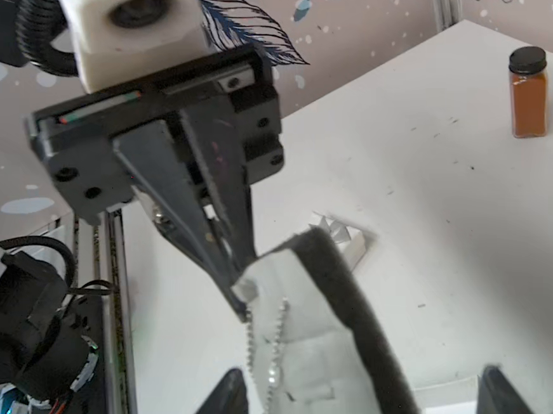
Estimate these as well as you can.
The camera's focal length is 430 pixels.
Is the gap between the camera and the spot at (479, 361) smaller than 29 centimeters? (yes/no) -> no
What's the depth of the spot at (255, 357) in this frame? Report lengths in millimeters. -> 164 millimeters
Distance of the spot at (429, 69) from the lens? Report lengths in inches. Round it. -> 27 inches
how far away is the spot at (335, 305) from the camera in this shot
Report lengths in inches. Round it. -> 5 inches
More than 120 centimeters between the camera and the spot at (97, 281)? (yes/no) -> no
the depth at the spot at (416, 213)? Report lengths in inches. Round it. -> 20 inches
